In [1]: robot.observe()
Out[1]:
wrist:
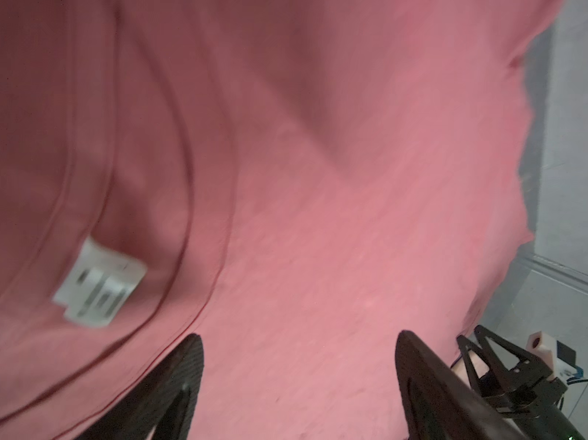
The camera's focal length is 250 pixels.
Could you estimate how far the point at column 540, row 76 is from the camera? Approximately 10.0 inches.
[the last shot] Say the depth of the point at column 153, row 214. About 3.8 inches from the camera.
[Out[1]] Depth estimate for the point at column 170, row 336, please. Close to 4.7 inches.
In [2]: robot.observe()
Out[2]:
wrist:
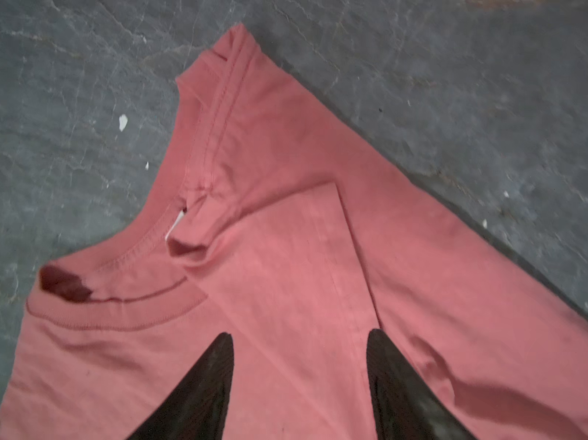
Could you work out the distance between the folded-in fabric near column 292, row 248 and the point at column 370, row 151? approx 3.2 inches
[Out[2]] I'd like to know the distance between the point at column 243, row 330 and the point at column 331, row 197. It's about 4.3 inches.
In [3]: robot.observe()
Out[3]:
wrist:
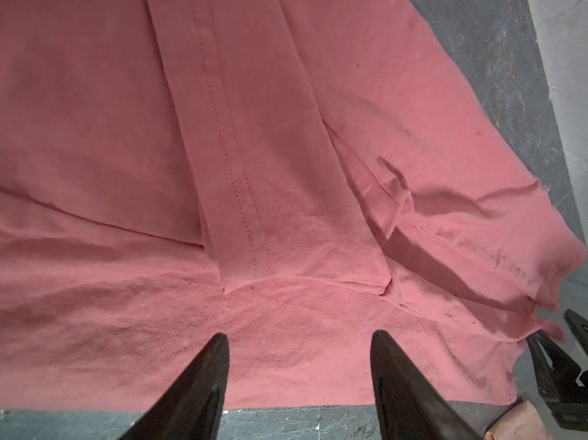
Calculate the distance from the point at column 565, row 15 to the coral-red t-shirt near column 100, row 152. Looks like 14.5 inches.
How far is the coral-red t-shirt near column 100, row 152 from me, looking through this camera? It's about 3.8 inches away.
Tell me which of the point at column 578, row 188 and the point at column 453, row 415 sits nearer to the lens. Going with the point at column 453, row 415.
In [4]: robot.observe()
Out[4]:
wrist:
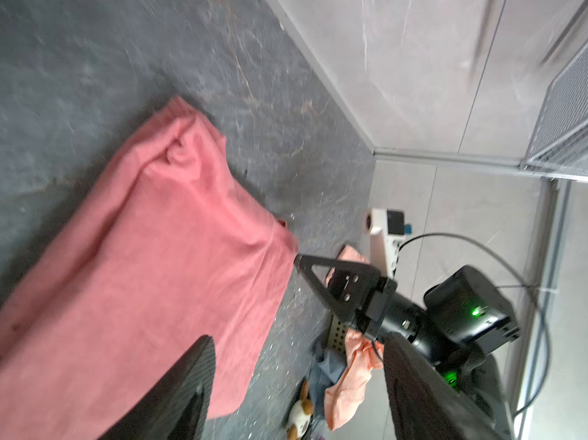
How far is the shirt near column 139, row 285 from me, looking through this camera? Its depth is about 7.5 inches.
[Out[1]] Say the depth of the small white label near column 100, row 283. That's 3.8 inches.
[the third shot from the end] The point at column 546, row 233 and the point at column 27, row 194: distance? Just about 14.8 inches.
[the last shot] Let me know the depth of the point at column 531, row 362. Depth: 24.3 inches.
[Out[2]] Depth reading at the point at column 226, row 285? About 6.9 inches.
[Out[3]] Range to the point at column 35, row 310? 3.9 inches.
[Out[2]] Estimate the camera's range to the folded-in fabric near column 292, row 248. Estimated at 6.8 inches.
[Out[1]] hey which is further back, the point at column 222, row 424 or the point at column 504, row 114 My answer is the point at column 504, row 114.
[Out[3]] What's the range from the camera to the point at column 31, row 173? 3.5 inches or so.
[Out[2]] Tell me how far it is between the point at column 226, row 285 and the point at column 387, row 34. Best guess: 7.8 inches.
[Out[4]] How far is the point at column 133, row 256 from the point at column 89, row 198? I'd say 1.8 inches.
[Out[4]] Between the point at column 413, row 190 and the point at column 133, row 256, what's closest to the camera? The point at column 133, row 256 is in front.
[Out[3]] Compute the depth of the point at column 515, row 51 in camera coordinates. 7.8 inches, roughly.
